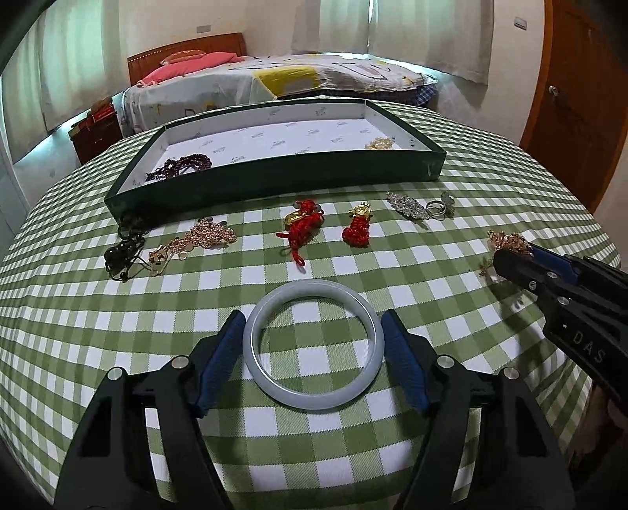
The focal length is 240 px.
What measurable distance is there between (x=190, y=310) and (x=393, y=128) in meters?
0.316

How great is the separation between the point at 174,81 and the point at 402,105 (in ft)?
3.210

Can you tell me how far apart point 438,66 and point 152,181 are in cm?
177.7

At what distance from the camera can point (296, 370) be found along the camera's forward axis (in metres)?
0.108

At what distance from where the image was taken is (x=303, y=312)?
0.427ft

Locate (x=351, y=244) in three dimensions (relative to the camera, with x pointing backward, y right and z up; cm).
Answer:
(-16.5, 2.5, 0.6)

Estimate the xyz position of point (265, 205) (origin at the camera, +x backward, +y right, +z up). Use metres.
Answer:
(-0.194, -0.040, 0.039)

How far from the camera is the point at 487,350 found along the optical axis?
0.353ft

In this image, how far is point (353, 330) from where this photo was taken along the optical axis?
123mm

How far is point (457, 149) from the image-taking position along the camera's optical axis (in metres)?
0.307

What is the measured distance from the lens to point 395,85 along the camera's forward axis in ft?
3.072

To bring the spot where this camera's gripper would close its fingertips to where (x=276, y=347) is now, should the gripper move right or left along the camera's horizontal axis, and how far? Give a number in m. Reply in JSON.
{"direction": "left", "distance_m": 0.019}

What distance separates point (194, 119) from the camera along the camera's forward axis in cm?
29.8

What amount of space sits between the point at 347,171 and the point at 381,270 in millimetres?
97

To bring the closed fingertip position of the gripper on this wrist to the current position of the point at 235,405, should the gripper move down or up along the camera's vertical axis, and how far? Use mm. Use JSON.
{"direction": "down", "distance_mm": 37}

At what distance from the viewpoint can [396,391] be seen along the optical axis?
0.099 meters

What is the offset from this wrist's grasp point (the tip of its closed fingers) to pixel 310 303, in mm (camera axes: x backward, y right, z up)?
(-3, -2, 7)

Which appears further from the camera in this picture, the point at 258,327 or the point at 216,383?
the point at 258,327

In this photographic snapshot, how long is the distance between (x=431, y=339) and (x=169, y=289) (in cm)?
16.3

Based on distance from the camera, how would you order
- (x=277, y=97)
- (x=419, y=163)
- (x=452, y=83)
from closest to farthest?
(x=419, y=163), (x=277, y=97), (x=452, y=83)

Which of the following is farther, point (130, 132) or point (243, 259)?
point (130, 132)

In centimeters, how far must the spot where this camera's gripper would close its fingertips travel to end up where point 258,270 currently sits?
4.7

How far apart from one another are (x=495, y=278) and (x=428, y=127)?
0.352 meters

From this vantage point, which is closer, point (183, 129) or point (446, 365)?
point (446, 365)

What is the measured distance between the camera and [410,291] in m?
0.139

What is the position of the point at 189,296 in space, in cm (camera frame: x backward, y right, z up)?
(-13.4, -7.8, -2.7)

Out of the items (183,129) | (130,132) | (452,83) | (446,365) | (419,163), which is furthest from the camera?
(130,132)
